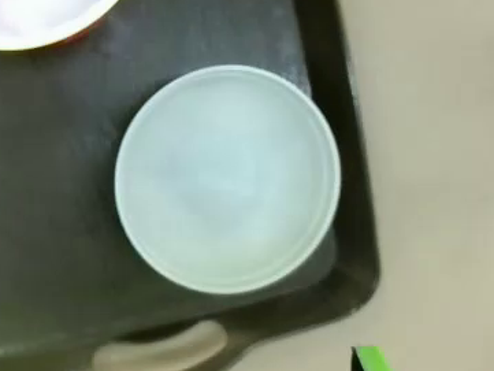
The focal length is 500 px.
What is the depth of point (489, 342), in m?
0.36
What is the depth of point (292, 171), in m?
0.26
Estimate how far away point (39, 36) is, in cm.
15.1
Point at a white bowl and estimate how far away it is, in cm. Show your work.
Location: (230, 171)
Edge pixels: (227, 66), (227, 293)
Size in the image = 293 - 66 = 227 px
Actual size: about 11.2 cm
Depth = focal length * actual size / size in the image = 500 * 11.2 / 227 = 24.7 cm
